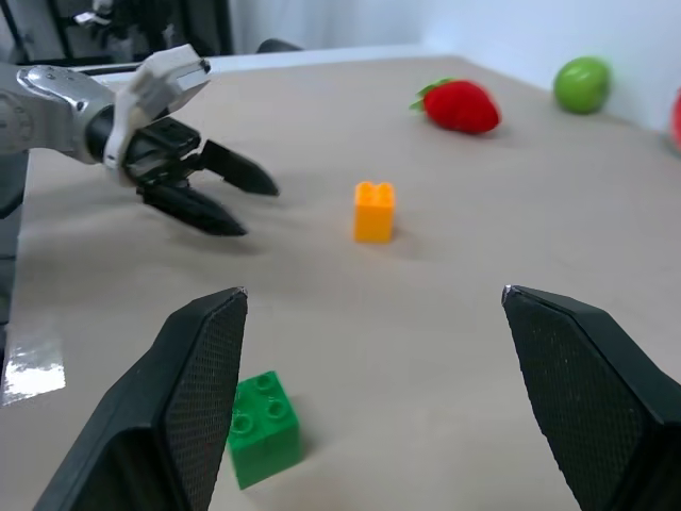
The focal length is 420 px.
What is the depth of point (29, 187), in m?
0.39
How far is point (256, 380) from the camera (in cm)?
18.9
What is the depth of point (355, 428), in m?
0.21
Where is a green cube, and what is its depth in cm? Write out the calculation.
Pixel: (263, 441)
Edge pixels: (244, 381), (275, 473)
Size in pixels = sqrt((275 - 244)^2 + (473 - 381)^2) = 97 px
True size ≈ 4.3 cm
Distance from the camera = focal length * true size / size in pixels = 420 * 4.3 / 97 = 18.6 cm
